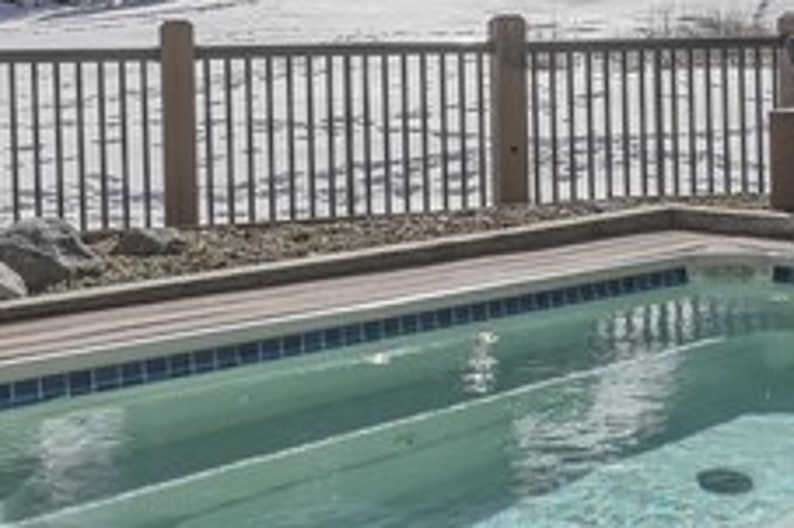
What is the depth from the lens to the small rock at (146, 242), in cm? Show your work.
Edge pixels: (115, 242), (189, 242)
True span parallel to the image plane ≈ 33.1 cm
Span in the image = 189 - 115 = 74 px
Focal length ≈ 1390 px
Distance from the camera = focal length · true span / span in the image = 1390 · 33.1 / 74 = 621.7 cm
